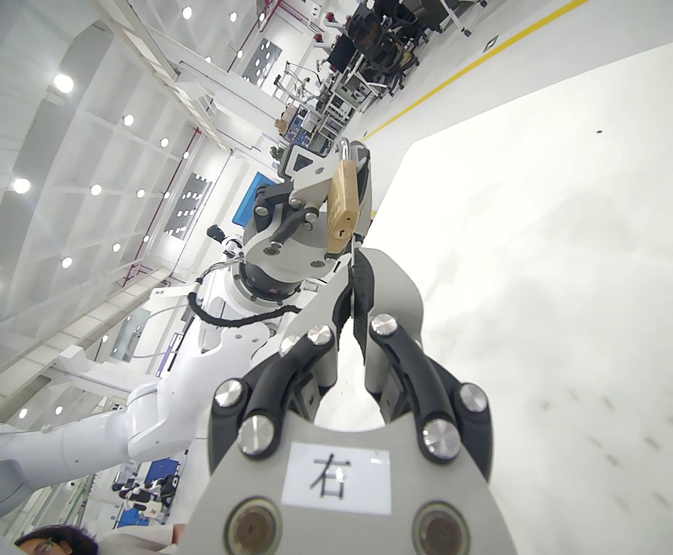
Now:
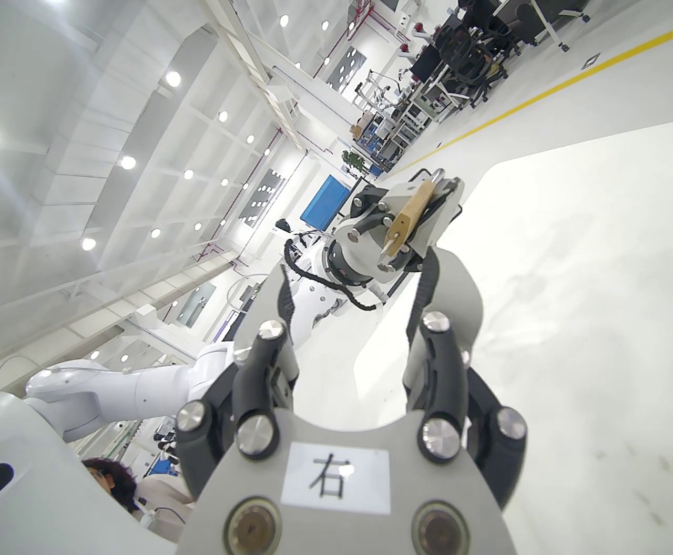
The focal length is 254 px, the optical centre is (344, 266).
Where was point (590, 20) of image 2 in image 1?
[487, 5]
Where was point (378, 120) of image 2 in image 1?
[303, 112]
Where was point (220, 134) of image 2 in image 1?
[127, 141]
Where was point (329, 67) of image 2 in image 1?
[244, 60]
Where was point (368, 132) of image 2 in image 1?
[294, 125]
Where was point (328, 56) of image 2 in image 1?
[241, 49]
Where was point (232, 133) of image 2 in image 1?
[142, 138]
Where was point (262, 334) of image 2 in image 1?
moved
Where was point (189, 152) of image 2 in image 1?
[93, 164]
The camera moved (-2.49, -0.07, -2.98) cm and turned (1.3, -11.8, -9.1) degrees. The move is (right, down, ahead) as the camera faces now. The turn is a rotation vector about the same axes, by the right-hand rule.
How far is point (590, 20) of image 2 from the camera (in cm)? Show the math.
Match in image 1: (487, 5)
Lens distortion: too large to triangulate
Estimated depth ≈ 206.9 cm
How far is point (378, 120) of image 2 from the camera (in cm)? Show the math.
Match in image 1: (303, 112)
Lens distortion: small
With the camera's turn undone = (303, 112) rotated by (-1.3, 11.8, 9.1) degrees = (380, 120)
Parallax in x = 380 - 378 = 2 px, too small to triangulate
Estimated depth ≈ 623.0 cm
